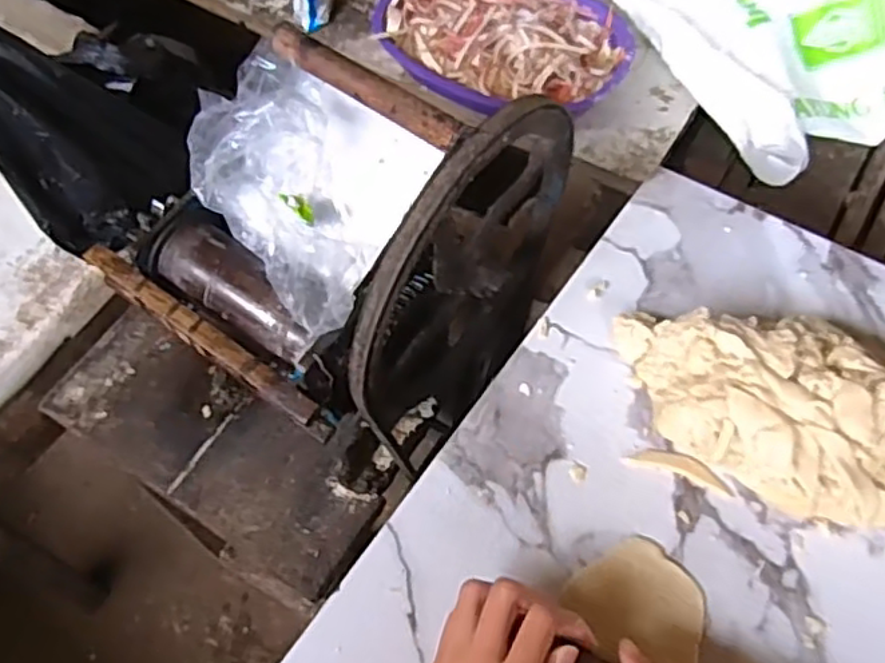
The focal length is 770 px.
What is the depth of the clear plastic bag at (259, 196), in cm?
55.6
